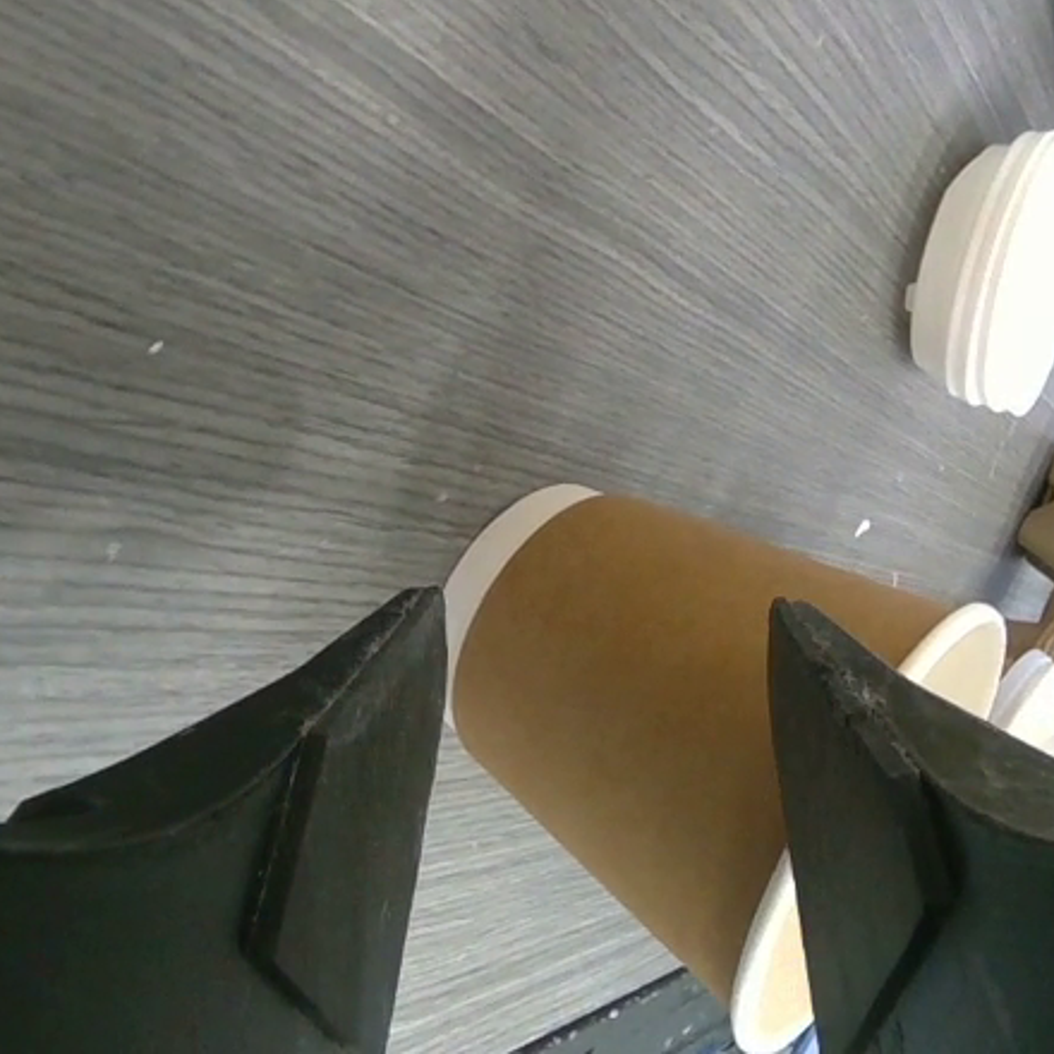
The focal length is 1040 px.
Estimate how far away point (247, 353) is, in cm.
15.3
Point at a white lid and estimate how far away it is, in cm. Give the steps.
Pixel: (1004, 250)
Edges: (959, 395), (1047, 131)
Size in pixels = sqrt((1047 - 959)**2 + (395 - 131)**2) = 278 px
True size ~ 8.4 cm
Distance = focal length * true size / size in pixels = 1040 * 8.4 / 278 = 31.4 cm
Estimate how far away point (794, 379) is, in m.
0.295
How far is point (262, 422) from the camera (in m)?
0.159
